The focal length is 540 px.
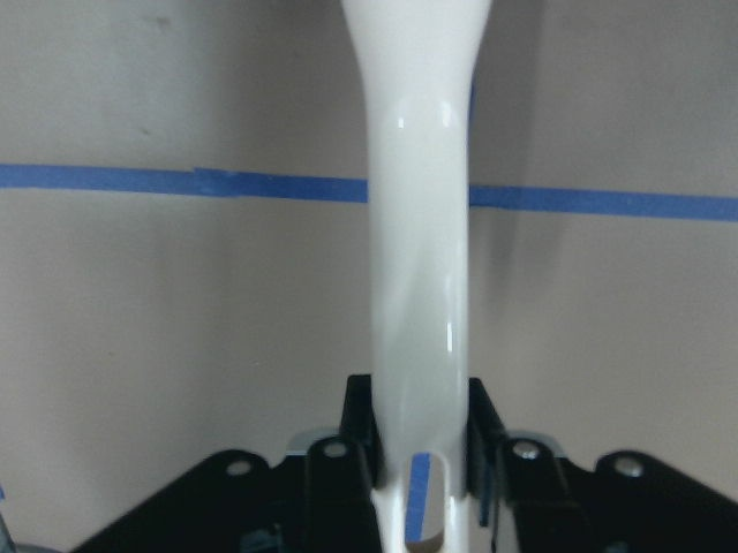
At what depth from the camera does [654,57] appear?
19.3cm

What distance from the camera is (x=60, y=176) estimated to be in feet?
0.712

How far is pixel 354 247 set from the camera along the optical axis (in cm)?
22.8

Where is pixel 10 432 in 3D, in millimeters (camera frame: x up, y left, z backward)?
(-82, 191, -279)

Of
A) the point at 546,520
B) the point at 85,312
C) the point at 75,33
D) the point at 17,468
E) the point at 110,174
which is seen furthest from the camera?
the point at 17,468

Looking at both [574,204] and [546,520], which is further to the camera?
[574,204]

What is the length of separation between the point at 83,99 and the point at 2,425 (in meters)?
0.182

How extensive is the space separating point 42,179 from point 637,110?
0.769ft

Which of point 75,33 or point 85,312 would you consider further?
point 85,312

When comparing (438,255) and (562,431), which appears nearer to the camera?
(438,255)

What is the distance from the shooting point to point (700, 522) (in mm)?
92

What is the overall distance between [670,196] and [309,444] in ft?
0.594

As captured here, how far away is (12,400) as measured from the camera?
0.270 meters

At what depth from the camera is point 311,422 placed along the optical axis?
0.272 metres

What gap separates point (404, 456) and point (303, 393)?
0.462 feet

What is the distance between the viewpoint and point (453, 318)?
12.7 centimetres

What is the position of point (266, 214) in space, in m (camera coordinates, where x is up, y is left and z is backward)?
(0.025, 0.046, -0.223)

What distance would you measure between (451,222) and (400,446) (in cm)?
5.5

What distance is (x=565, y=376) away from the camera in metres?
0.256

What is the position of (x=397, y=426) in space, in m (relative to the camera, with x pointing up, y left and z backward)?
(-0.036, -0.004, -0.129)

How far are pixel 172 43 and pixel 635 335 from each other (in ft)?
0.745

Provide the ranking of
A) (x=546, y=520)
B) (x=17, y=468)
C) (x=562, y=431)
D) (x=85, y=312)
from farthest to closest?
(x=17, y=468) → (x=562, y=431) → (x=85, y=312) → (x=546, y=520)

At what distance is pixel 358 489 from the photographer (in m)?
0.094
